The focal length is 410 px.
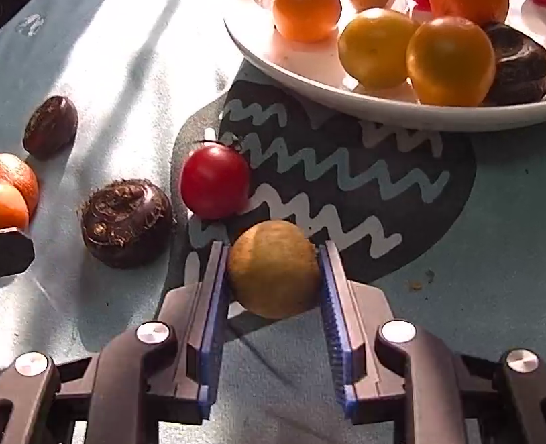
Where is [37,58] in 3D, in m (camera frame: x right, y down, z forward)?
(-0.218, -0.141, 0.311)

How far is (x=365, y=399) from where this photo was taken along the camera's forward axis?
72 mm

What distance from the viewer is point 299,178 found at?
0.18 meters

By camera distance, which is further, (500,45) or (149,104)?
(149,104)

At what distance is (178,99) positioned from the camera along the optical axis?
9.00 inches

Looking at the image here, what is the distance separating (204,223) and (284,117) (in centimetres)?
6.8

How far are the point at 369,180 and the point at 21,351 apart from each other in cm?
17.8

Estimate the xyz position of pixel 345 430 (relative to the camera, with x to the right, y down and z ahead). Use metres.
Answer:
(0.023, 0.070, 0.122)

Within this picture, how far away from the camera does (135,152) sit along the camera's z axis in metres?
0.21

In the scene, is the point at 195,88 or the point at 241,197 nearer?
the point at 241,197

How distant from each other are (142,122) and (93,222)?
8.3 centimetres

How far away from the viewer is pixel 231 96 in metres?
0.22

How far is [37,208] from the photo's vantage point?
0.686 ft

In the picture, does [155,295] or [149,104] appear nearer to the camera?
[155,295]

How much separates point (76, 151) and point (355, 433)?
8.25 inches

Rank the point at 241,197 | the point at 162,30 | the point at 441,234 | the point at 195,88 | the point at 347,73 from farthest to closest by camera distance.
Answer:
the point at 162,30, the point at 195,88, the point at 347,73, the point at 241,197, the point at 441,234

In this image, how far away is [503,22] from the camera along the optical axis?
17.1 cm

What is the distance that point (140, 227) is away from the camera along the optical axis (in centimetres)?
16.5

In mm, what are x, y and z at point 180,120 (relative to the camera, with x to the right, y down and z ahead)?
(-52, -55, 219)

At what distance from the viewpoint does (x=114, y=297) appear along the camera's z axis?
0.552ft

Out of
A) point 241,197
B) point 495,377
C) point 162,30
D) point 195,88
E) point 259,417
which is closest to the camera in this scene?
point 495,377

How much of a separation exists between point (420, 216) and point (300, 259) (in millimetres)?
70

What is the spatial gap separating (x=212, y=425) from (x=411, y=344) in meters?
0.09
